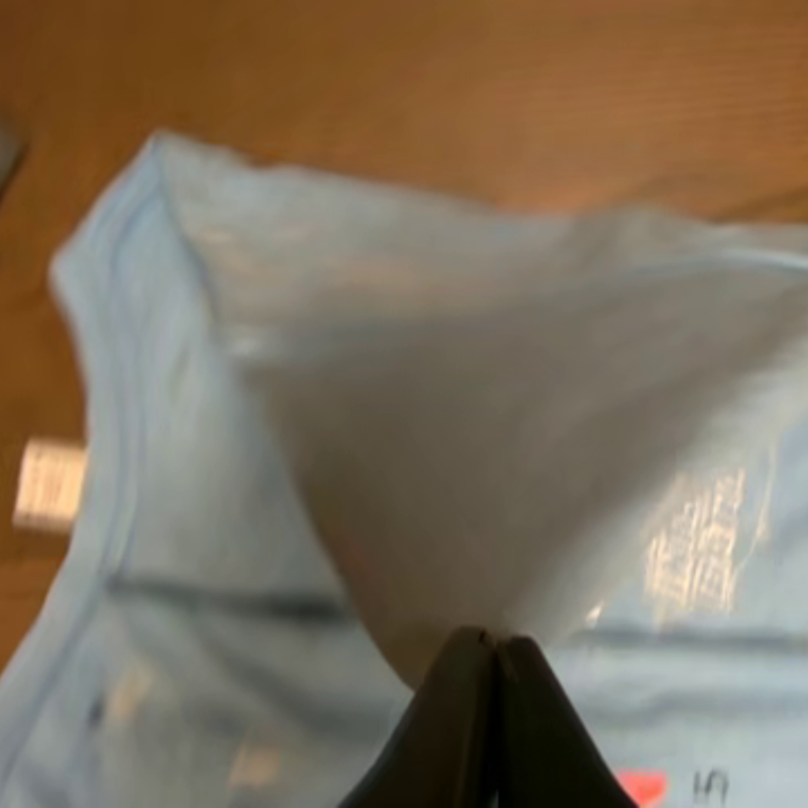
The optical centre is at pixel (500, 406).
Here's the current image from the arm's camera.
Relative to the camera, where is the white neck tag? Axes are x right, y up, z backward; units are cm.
(-17.3, -3.0, -27.5)

